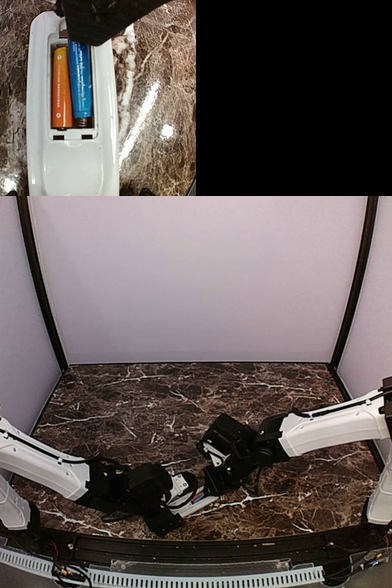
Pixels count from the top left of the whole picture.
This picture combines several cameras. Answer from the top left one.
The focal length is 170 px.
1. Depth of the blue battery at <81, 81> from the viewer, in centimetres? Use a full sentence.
From the lens, the blue battery at <81, 81> is about 9 cm away.
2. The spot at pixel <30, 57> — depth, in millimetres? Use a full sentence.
The spot at pixel <30, 57> appears at a camera distance of 90 mm.
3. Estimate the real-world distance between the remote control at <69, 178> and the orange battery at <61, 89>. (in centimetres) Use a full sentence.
Measured in 3D, the distance from the remote control at <69, 178> to the orange battery at <61, 89> is 4 cm.
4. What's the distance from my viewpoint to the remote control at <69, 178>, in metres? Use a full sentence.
In this image, the depth of the remote control at <69, 178> is roughly 0.08 m.
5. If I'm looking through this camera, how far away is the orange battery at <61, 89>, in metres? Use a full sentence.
From where the picture was taken, the orange battery at <61, 89> is about 0.09 m away.
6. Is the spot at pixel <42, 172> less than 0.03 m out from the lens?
no
